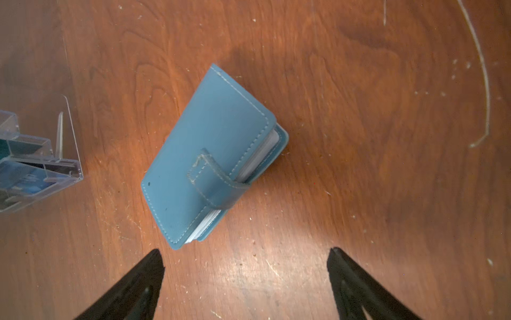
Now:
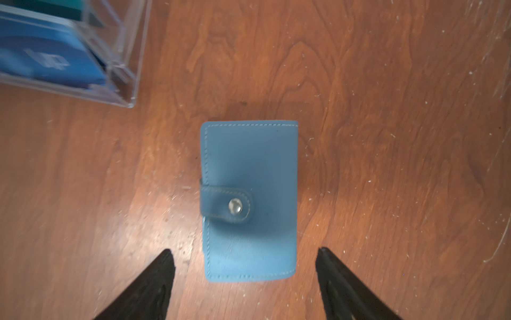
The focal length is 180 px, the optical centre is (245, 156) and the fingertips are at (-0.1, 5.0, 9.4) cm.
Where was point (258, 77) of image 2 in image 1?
[127, 111]
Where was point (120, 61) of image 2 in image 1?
[56, 158]
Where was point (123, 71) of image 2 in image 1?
[64, 162]
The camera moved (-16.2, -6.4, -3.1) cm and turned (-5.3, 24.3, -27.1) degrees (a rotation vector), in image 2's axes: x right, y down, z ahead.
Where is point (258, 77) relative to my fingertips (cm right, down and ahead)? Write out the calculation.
Same point in image 1: (127, 111)
Lens distortion: small
Corrected for the turn = (127, 111) rotated by (5.3, -24.3, 27.1) degrees = (23, -36)
Shift in x = 23 - 258 = -235 px
Pixels from centre = 23 - 245 = -222 px
Depth = (focal length × move right - pixels from centre × move ahead) / shift = (180 × (-16.2) - (-222) × (-3.1)) / (-235) = (-2916 - 688.2) / (-235) = -3604.2 / (-235) = 15.3 cm
Right of the camera ≈ 1.1 cm
Down from the camera ≈ -6.3 cm
From the fingertips = (right, down, depth) - fingertips = (1.1, -6.3, 15.3) - (-0.1, 5.0, 9.4) = (1.2, -11.3, 5.9) cm
Between the fingers? no
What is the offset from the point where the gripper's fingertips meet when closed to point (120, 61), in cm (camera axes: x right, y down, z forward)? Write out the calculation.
Same point in image 1: (56, 158)
Lens distortion: small
Corrected for the turn = (56, 158) rotated by (5.3, -24.3, 27.1) degrees = (-223, -80)
Shift in x = -223 - 120 = -343 px
Pixels from centre = -223 - 245 = -468 px
Depth = (focal length × move right - pixels from centre × move ahead) / shift = (180 × (-16.2) - (-468) × (-3.1)) / (-343) = (-2916 - 1450.8) / (-343) = -4366.8 / (-343) = 12.7 cm
Right of the camera ≈ -8.8 cm
Down from the camera ≈ -6.3 cm
From the fingertips = (right, down, depth) - fingertips = (-8.8, -6.3, 12.7) - (-0.1, 5.0, 9.4) = (-8.7, -11.3, 3.3) cm
Between the fingers? no
